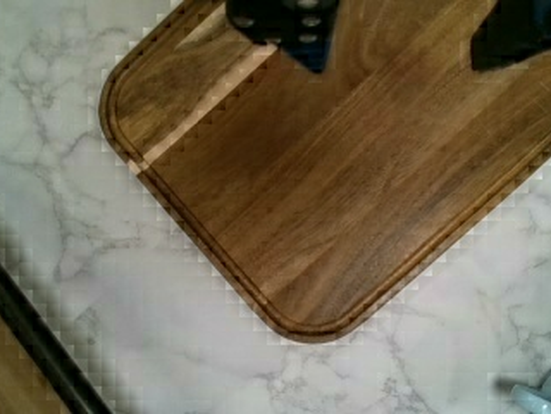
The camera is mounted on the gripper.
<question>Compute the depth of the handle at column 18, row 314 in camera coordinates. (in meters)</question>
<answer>The handle at column 18, row 314 sits about 0.393 m away.</answer>
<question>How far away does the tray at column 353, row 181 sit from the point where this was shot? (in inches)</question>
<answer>The camera is 17.4 in from the tray at column 353, row 181.</answer>
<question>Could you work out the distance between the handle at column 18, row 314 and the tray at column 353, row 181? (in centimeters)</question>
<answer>It comes to 27.4 cm.</answer>
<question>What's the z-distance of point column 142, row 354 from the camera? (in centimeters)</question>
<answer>Its depth is about 47.0 cm.</answer>
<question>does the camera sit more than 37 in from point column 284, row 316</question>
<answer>Nope.</answer>
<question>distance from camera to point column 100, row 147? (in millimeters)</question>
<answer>Somewhere near 486 mm.</answer>
